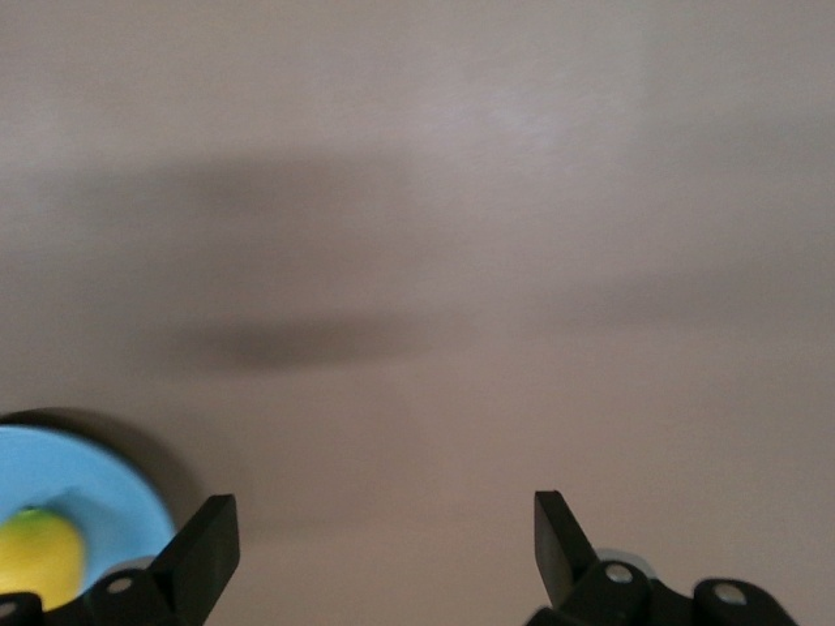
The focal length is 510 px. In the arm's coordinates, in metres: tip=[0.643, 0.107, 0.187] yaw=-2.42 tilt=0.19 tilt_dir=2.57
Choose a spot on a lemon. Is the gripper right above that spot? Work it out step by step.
Lemon: pixel (42, 547)
Going straight down, the gripper lands at: (387, 321)
Error right in the picture ≈ -0.235 m
Error up in the picture ≈ -0.138 m
Picture right, in the arm's axes = (cos(yaw), sin(yaw)) = (cos(-2.42), sin(-2.42)) = (-0.751, -0.661)
Picture up, in the arm's axes = (-sin(yaw), cos(yaw)) = (0.661, -0.751)
Move = error right × picture right + error up × picture up = -0.235 × (-0.751, -0.661) + (-0.138) × (0.661, -0.751) = (0.085, 0.259) m
New position = tip + move = (0.643, 0.107) + (0.085, 0.259) = (0.728, 0.366) m
Length of the move = √(0.085² + 0.259²) = 0.273 m
Lined up (within 0.02 m)? 0.273 ≥ 0.02, so no
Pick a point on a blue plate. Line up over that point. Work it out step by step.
Blue plate: pixel (54, 470)
Going straight down, the gripper lands at: (387, 321)
Error right in the picture ≈ -0.238 m
Error up in the picture ≈ -0.100 m
Picture right, in the arm's axes = (cos(yaw), sin(yaw)) = (cos(-2.42), sin(-2.42)) = (-0.751, -0.661)
Picture up, in the arm's axes = (-sin(yaw), cos(yaw)) = (0.661, -0.751)
Move = error right × picture right + error up × picture up = -0.238 × (-0.751, -0.661) + (-0.100) × (0.661, -0.751) = (0.113, 0.232) m
New position = tip + move = (0.643, 0.107) + (0.113, 0.232) = (0.756, 0.339) m
Length of the move = √(0.113² + 0.232²) = 0.258 m
Lined up to begin with (within 0.02 m)? 0.258 ≥ 0.02, so no
